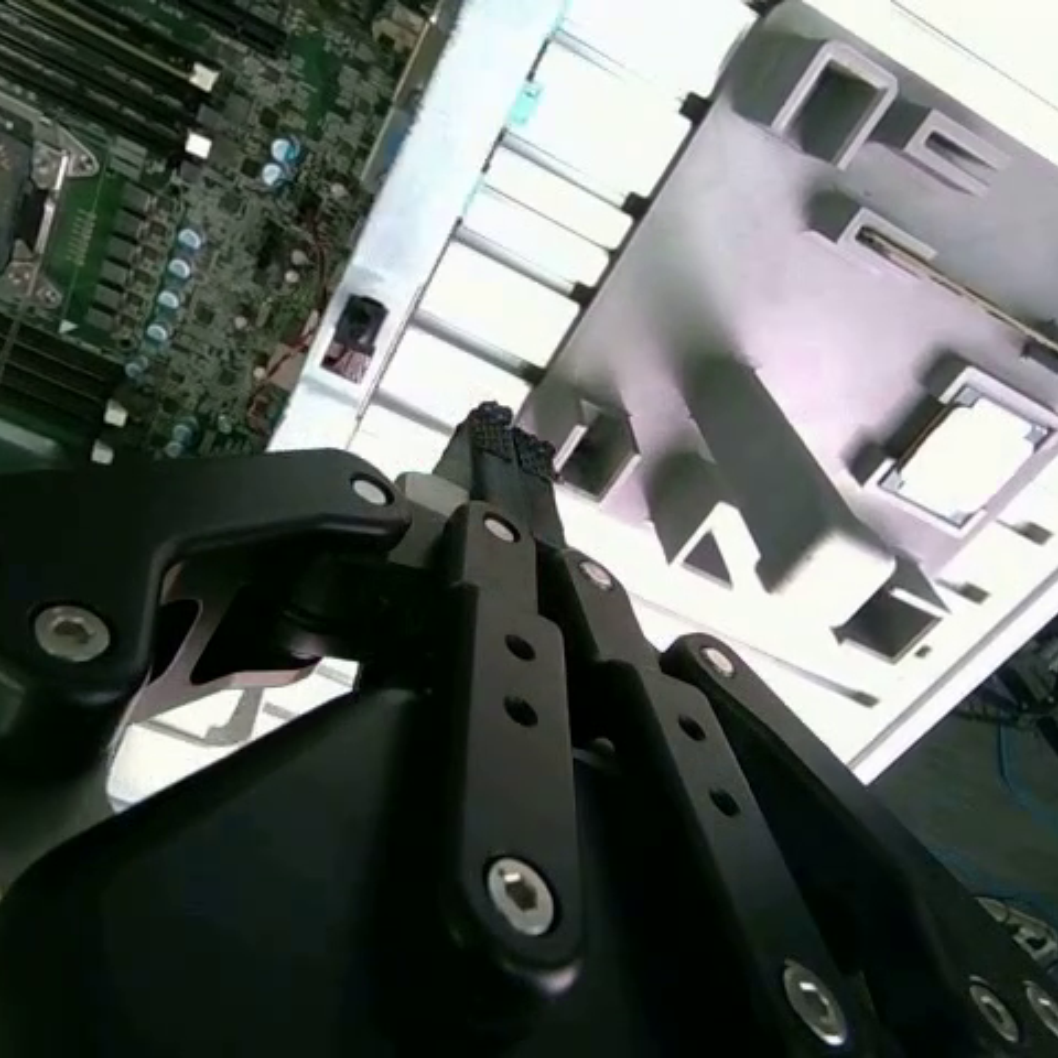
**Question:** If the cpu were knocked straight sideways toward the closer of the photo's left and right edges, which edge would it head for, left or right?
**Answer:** right

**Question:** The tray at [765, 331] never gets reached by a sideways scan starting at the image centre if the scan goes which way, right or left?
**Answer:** left

